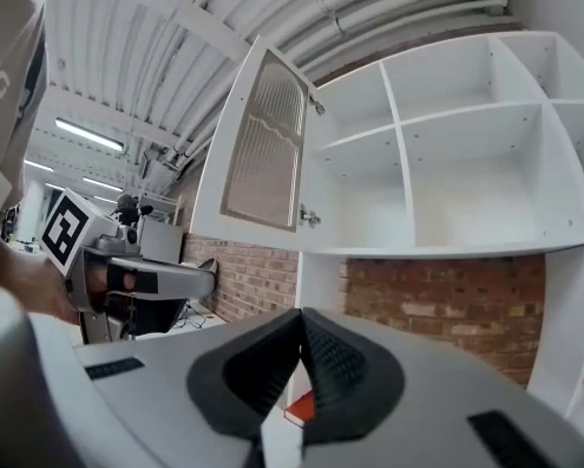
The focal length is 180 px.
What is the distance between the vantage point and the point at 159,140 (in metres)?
2.233

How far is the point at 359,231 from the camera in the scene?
0.635m

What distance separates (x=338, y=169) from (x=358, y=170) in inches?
2.96

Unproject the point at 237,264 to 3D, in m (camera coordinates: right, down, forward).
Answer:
(-0.391, 0.219, 1.262)

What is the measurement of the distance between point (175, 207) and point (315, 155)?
2.881 m

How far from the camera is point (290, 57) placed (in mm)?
870

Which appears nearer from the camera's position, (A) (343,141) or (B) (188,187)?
(A) (343,141)

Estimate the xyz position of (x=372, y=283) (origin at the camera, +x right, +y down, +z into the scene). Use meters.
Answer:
(0.307, 0.192, 0.642)

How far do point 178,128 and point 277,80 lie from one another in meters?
2.703

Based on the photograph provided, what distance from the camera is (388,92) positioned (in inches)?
14.97

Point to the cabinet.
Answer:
(474, 156)

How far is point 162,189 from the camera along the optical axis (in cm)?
374.7

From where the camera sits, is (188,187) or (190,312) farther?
(188,187)

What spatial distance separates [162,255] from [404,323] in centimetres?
239.8

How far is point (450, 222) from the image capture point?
0.436 m

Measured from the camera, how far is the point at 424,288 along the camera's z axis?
0.514m

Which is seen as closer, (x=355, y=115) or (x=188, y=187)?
(x=355, y=115)

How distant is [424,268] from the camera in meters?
0.525
